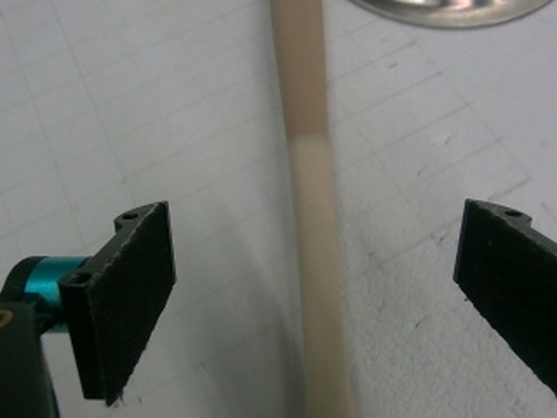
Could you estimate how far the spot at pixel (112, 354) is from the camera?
6.6 cm.
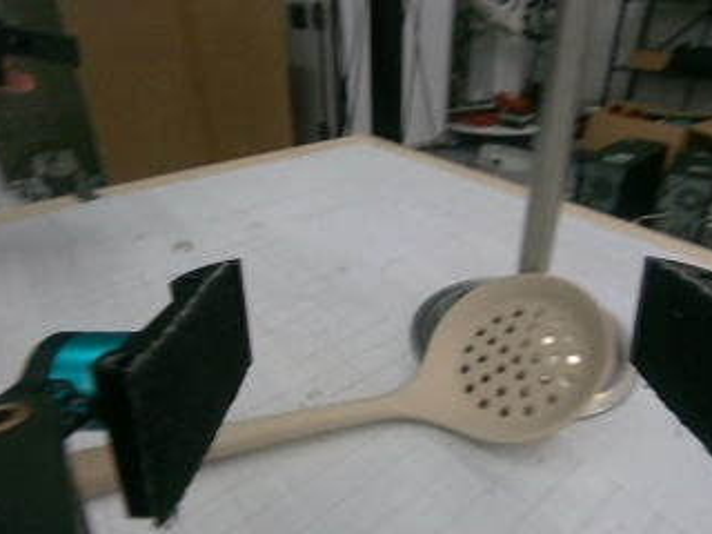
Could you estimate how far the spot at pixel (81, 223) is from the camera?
51.4 cm.
